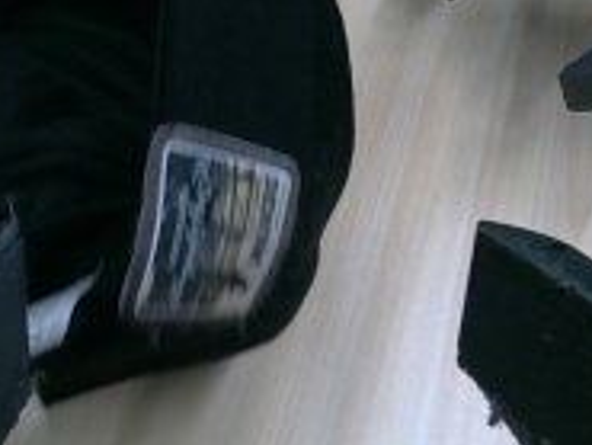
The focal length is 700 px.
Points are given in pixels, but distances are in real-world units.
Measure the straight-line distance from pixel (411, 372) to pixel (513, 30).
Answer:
17.9 cm
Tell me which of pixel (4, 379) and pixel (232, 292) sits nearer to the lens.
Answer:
pixel (4, 379)
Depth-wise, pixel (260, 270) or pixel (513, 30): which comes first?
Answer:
pixel (260, 270)
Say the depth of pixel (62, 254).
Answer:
22.9 cm
